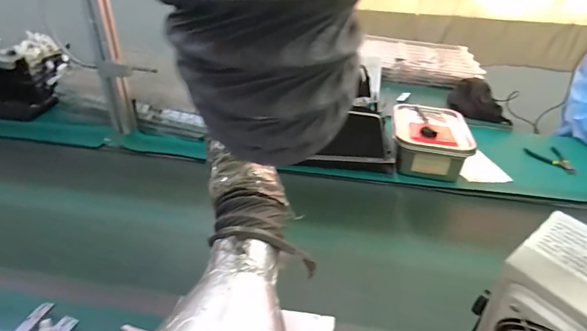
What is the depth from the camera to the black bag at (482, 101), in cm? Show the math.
Edges: (447, 95), (511, 124)
Physical span across the line of sight ≈ 22.2 cm
Span in pixels = √((511 - 447)² + (124 - 95)²) = 70 px
Focal length ≈ 350 px
Depth = focal length · physical span / span in pixels = 350 · 22.2 / 70 = 111.0 cm
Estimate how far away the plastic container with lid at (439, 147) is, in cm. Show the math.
Edges: (394, 142), (476, 142)
Physical span across the line of sight ≈ 19.6 cm
Span in pixels = 476 - 394 = 82 px
Depth = focal length · physical span / span in pixels = 350 · 19.6 / 82 = 83.7 cm
